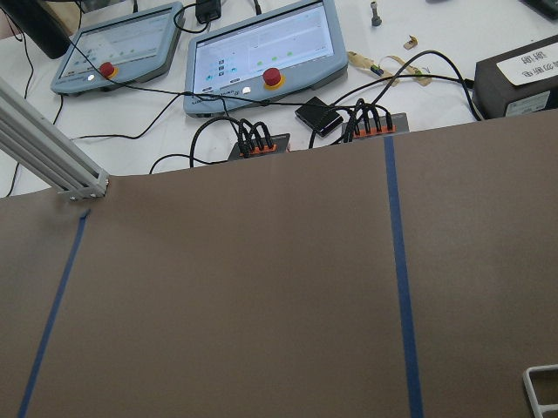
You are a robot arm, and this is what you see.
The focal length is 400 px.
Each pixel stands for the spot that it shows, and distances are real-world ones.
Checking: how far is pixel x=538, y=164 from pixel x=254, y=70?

They're about 47.8 centimeters apart.

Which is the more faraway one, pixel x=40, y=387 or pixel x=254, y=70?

Pixel x=254, y=70 is the farther one.

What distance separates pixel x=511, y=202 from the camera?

Around 37.9 centimeters.

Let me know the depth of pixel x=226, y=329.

About 40.0 centimeters from the camera.

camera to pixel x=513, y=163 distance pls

About 39.8 centimeters.

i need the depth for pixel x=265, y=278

41.6 centimeters or so.

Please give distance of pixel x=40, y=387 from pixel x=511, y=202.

My estimate is 51.6 centimeters.

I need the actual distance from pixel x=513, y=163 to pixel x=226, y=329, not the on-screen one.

Estimated: 32.9 centimeters.

